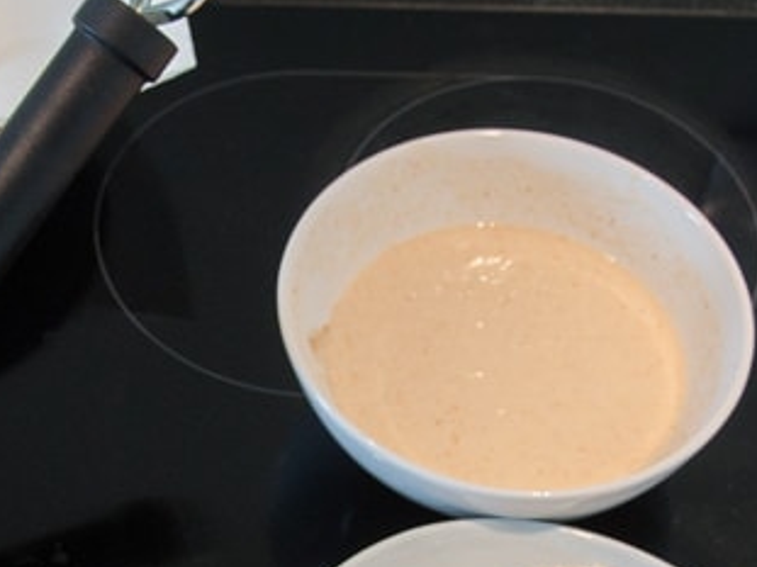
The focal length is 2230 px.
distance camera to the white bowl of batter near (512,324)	80 cm
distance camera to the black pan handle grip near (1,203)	71 cm
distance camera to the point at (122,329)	81 cm
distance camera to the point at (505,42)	90 cm
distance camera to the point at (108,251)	83 cm
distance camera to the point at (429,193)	81 cm
